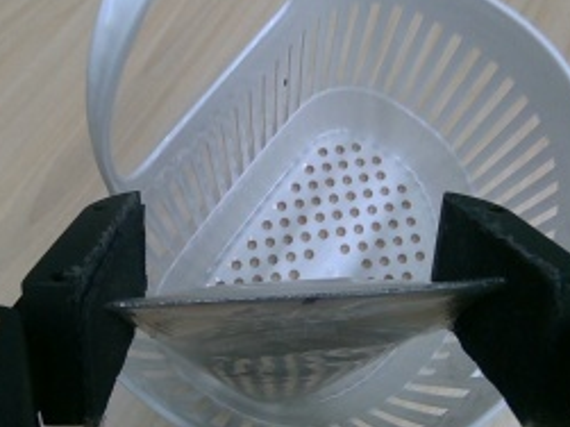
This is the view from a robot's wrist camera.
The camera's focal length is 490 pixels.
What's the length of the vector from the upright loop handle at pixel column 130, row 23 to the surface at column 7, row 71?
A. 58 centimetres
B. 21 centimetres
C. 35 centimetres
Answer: B
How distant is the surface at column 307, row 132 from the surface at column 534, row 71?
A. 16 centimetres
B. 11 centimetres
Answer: B
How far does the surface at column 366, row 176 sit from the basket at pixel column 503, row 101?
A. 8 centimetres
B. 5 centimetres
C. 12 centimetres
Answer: A
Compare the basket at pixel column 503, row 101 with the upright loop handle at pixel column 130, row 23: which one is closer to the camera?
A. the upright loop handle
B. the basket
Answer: A
